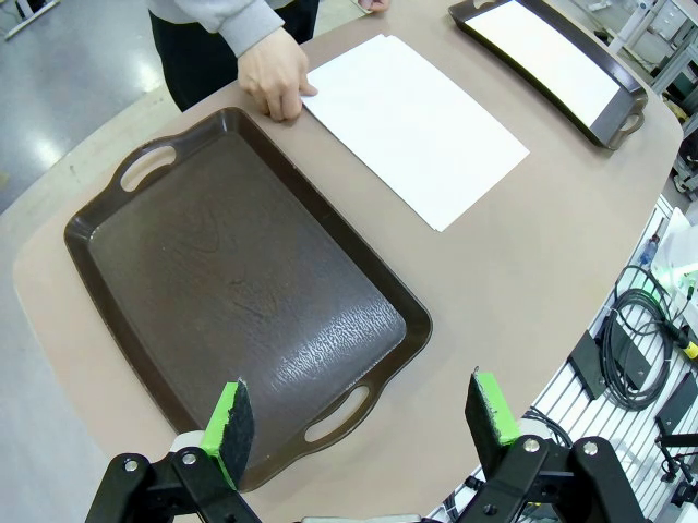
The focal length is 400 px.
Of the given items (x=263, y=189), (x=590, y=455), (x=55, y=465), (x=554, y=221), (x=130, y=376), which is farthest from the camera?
(x=55, y=465)

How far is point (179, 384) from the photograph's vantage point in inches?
15.44

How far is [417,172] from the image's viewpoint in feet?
1.646

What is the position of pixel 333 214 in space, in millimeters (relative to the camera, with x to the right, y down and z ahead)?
(-16, -59, 445)

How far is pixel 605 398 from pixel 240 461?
701 mm

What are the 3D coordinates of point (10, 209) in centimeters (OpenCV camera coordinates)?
(-148.1, -25.0, 126.6)

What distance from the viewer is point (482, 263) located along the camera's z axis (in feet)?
1.549

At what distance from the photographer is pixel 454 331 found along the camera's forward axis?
442 millimetres

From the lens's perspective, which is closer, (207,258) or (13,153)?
(207,258)

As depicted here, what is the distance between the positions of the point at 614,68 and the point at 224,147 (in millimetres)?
774

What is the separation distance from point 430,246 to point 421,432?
0.716ft

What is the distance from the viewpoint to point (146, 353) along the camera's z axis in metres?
0.398

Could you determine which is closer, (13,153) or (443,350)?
(443,350)

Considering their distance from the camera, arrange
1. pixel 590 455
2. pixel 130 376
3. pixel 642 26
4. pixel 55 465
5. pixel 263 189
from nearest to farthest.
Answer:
pixel 590 455 → pixel 130 376 → pixel 263 189 → pixel 55 465 → pixel 642 26

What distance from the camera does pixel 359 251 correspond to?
17.38 inches

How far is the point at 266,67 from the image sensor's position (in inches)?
17.55

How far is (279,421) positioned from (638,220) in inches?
24.25

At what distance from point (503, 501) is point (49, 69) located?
2.435m

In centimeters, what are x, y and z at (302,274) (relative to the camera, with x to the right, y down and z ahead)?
(-5.0, 0.9, 44.3)

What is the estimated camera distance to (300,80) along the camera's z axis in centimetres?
48.3

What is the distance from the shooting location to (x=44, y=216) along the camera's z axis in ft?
4.174

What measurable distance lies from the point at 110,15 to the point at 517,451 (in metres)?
2.568

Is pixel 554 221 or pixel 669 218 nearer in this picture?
pixel 554 221
